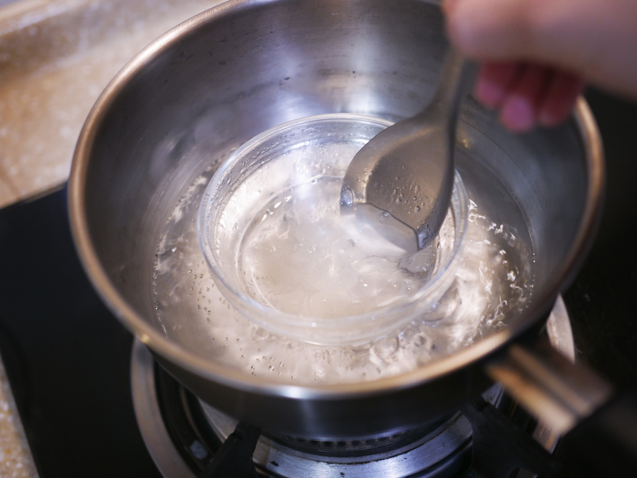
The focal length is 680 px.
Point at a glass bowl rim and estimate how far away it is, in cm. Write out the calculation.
Location: (310, 319)
Edges: (196, 228), (458, 258)
Size in pixels = sqrt((458 - 196)^2 + (258 - 228)^2) = 264 px
True size ≈ 9.5 cm
Depth = focal length * true size / size in pixels = 680 * 9.5 / 264 = 24.5 cm
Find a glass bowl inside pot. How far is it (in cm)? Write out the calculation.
Location: (314, 241)
Edges: (214, 177), (436, 312)
Size in pixels = sqrt((436 - 214)^2 + (312 - 177)^2) = 260 px
True size ≈ 10.5 cm
Depth = focal length * true size / size in pixels = 680 * 10.5 / 260 = 27.5 cm
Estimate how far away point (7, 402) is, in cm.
28.6
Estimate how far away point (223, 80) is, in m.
0.28
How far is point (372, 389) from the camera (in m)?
0.18
